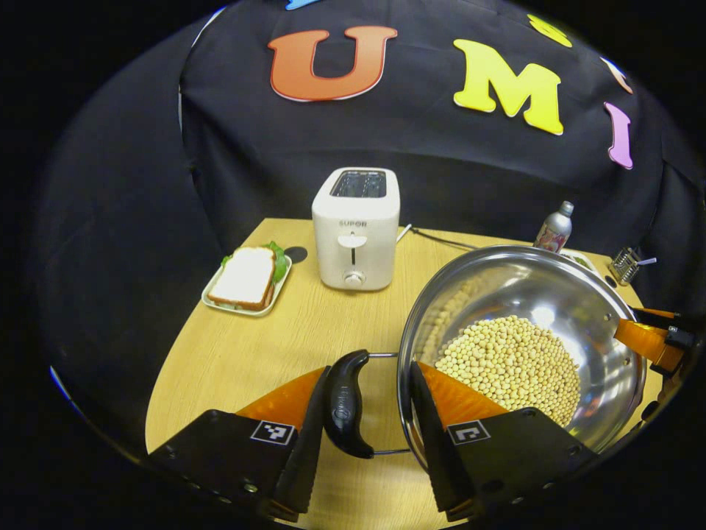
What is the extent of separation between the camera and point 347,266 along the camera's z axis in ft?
1.090

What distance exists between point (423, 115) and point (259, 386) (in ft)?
2.126

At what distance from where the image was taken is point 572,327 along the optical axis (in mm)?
162

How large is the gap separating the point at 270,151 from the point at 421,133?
35.9 cm

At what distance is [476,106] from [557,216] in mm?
352

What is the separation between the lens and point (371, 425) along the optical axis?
0.210 metres

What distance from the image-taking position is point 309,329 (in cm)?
32.0

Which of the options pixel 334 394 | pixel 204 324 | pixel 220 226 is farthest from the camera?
pixel 220 226

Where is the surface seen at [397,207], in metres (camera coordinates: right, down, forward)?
(0.057, -0.086, 0.295)

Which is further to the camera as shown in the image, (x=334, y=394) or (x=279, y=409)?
(x=334, y=394)

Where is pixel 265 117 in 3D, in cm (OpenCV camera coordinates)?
(-22.0, -39.3, 42.4)

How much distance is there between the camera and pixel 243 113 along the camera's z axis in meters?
0.409

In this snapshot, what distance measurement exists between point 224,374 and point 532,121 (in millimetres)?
871

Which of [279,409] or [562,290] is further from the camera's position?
[562,290]

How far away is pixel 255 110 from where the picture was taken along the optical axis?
407 mm

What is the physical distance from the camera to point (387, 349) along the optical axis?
0.294 metres

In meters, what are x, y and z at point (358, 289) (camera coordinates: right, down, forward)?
(0.008, 0.044, 0.366)

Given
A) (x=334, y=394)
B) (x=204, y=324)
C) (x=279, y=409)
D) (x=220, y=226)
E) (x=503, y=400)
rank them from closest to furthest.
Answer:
(x=279, y=409) → (x=334, y=394) → (x=503, y=400) → (x=204, y=324) → (x=220, y=226)

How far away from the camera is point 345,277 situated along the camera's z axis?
343 millimetres

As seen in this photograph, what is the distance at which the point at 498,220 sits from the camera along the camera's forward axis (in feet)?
1.861

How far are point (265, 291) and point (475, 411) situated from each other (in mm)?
318

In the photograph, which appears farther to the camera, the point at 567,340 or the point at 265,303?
the point at 265,303

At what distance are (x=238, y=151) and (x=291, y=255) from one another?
35.2 centimetres
